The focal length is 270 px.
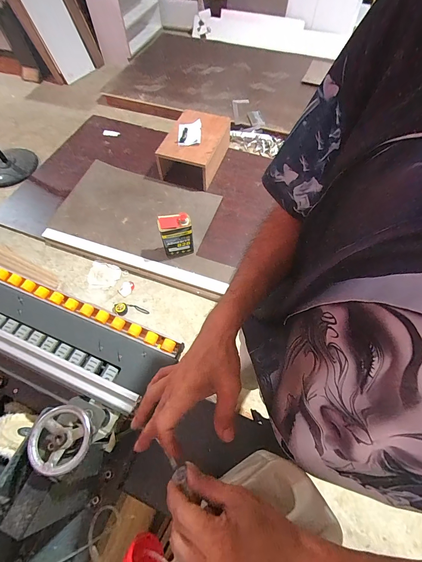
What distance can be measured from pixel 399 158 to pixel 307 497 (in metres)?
0.333

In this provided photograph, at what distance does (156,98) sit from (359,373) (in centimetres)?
280.9

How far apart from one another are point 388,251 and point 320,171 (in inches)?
6.58

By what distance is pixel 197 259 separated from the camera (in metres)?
1.585

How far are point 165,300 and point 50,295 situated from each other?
32.49 inches

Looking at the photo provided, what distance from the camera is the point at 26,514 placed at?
315mm

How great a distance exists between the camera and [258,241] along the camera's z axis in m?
0.389

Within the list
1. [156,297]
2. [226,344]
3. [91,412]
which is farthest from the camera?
[156,297]

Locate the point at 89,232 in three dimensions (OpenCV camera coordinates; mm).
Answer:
(-737, -294, 1643)

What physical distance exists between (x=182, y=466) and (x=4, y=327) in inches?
21.92

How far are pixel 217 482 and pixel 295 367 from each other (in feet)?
0.518

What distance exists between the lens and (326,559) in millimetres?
230

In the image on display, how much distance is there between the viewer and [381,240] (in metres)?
0.186

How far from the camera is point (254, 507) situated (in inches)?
9.97

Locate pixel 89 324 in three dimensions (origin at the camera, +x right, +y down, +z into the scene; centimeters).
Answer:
(-28.6, 10.2, 63.8)

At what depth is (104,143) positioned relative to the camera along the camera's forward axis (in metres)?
2.054

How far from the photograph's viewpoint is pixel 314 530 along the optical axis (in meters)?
0.272

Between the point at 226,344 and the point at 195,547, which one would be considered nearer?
the point at 195,547

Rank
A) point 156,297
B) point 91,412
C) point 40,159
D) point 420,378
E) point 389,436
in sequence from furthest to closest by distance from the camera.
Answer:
point 40,159 > point 156,297 > point 91,412 > point 389,436 > point 420,378

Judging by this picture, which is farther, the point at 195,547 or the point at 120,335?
the point at 120,335

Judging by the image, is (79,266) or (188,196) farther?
(188,196)

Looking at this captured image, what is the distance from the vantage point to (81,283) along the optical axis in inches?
60.17

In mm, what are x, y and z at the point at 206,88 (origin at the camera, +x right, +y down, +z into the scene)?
(-39, -1517, 2139)
